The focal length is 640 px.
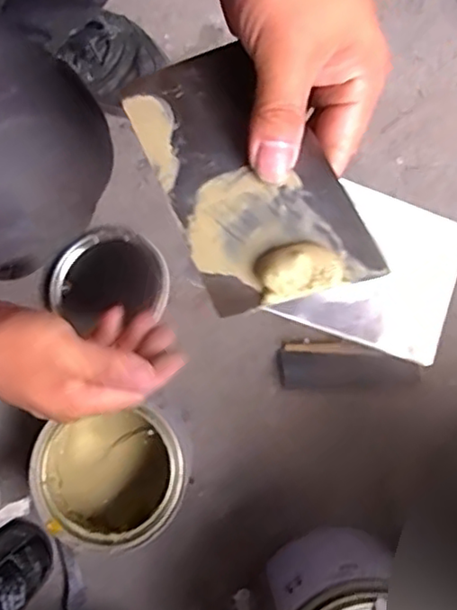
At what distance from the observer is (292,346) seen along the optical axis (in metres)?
0.66

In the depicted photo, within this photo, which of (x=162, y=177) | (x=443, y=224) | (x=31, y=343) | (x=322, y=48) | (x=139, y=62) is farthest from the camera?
(x=139, y=62)

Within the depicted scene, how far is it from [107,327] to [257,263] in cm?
20.7

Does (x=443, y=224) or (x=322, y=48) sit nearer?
(x=322, y=48)

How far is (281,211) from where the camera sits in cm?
27.5

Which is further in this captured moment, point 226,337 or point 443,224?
point 226,337

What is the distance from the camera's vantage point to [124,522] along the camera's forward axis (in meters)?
0.63

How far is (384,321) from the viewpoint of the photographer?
0.34 metres

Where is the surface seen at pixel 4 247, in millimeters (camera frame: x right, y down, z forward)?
(-144, -37, 409)

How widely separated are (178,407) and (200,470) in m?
0.06

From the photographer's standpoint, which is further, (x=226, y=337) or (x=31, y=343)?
(x=226, y=337)

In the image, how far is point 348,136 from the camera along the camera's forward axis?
276 mm

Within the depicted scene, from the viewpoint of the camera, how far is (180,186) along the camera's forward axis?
0.28 m

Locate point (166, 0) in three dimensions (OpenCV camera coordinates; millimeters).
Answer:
(-71, -347, 694)

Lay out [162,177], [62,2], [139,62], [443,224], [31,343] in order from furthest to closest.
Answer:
[139,62] → [62,2] → [31,343] → [443,224] → [162,177]

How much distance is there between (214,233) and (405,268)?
0.358ft

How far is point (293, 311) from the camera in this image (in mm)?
320

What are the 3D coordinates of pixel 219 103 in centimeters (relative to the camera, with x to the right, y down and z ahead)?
(-0.4, -9.5, 29.1)

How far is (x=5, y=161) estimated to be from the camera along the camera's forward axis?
0.37 meters

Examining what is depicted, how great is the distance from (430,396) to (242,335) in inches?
7.94

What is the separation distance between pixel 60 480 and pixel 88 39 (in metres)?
0.44

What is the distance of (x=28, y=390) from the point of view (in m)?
0.38

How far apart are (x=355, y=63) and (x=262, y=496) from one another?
48.2 cm
